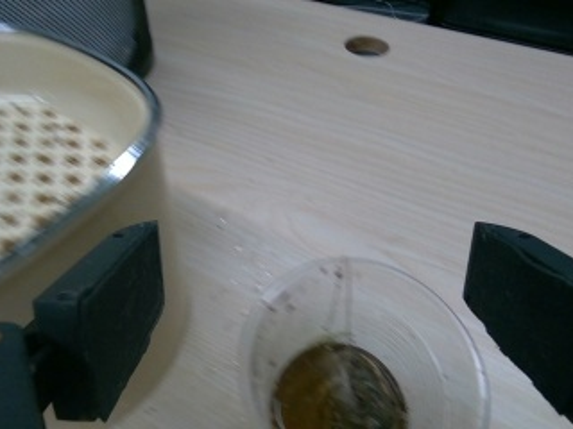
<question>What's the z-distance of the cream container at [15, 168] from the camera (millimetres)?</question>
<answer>150 mm</answer>
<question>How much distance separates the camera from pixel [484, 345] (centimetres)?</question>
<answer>21.3 cm</answer>
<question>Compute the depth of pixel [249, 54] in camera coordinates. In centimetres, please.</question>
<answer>42.0 cm</answer>
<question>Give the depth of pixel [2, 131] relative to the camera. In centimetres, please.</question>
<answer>16.5 cm</answer>
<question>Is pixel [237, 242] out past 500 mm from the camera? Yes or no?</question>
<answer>no</answer>
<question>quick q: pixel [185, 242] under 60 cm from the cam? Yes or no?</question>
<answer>yes</answer>
